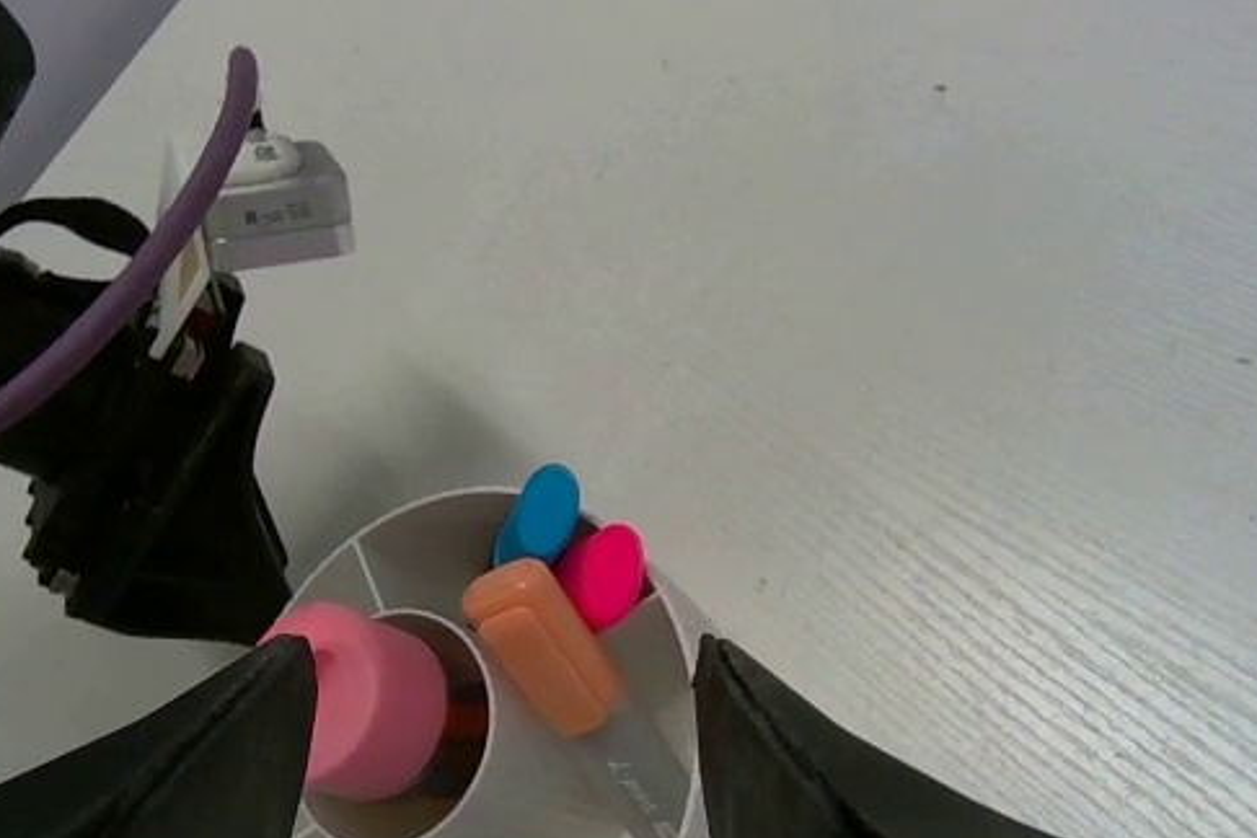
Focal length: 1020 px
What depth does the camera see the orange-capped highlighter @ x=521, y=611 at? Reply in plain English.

Its depth is about 0.236 m.

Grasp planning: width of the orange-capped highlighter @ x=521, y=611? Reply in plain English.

I'd say 0.022 m.

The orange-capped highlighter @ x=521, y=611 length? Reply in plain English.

0.047 m end to end.

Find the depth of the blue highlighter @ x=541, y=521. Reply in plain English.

I'd estimate 0.252 m.

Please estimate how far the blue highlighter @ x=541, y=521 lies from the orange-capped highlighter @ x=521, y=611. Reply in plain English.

Best guess: 0.027 m.

